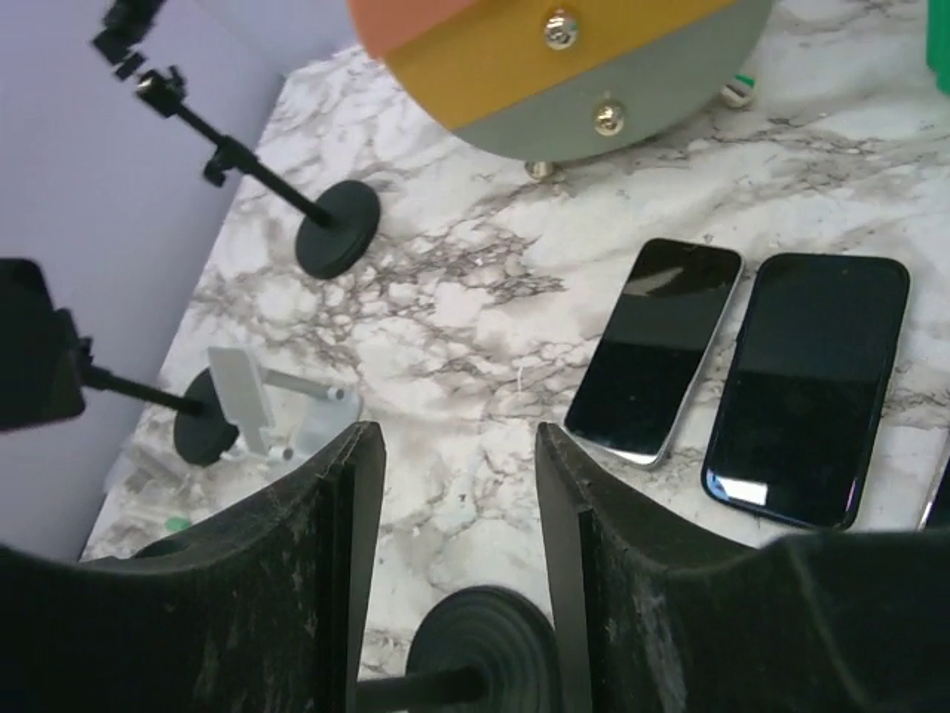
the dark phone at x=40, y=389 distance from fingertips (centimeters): 44.7
